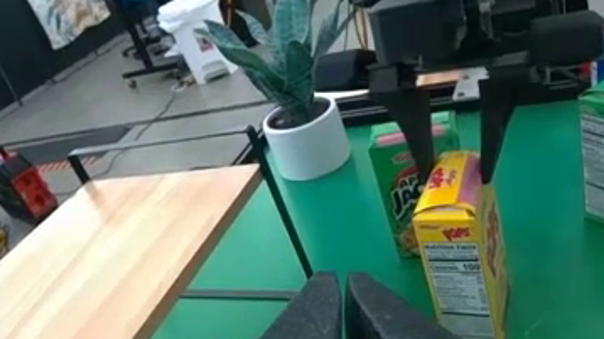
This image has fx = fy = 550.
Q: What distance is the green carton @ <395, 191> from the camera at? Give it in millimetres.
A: Around 475 mm
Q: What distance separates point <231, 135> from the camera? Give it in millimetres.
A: Around 3318 mm
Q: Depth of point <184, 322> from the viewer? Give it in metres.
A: Around 0.531 m
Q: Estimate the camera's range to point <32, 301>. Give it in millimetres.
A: Around 366 mm
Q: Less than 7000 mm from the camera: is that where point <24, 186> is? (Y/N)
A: Y
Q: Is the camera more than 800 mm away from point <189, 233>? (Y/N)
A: N
